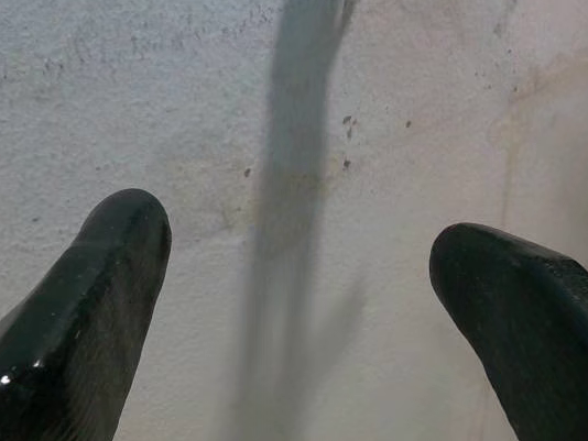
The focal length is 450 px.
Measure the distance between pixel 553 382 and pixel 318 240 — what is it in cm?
20.5

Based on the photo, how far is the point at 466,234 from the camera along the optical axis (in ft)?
0.315

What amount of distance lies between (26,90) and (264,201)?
12.3cm

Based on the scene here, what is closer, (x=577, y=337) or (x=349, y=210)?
(x=577, y=337)

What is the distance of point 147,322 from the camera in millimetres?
87

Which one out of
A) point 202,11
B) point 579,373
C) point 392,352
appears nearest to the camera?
point 579,373

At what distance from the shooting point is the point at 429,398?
0.410 meters

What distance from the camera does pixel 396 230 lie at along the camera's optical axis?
1.015ft

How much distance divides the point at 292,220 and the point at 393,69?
10.6 cm

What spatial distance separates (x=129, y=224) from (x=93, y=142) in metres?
0.112

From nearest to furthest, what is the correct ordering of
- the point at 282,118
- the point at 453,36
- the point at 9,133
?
the point at 9,133 < the point at 282,118 < the point at 453,36

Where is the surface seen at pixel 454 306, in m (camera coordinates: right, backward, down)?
(0.035, -0.099, 0.018)

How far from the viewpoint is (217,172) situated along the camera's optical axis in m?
0.217

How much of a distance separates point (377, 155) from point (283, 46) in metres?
0.095

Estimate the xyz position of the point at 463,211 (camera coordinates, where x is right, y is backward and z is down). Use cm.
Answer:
(12.8, -34.4, -0.7)

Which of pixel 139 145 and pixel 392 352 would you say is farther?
pixel 392 352

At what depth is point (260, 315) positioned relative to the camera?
0.863 feet

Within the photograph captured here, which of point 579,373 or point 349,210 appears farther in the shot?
point 349,210

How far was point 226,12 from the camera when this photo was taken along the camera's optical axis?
0.192 m

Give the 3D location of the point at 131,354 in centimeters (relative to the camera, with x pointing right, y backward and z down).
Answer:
(-2.9, -7.9, 2.4)

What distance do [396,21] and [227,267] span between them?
0.545 feet

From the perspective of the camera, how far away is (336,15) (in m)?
0.226

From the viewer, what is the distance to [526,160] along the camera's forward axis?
0.364 meters
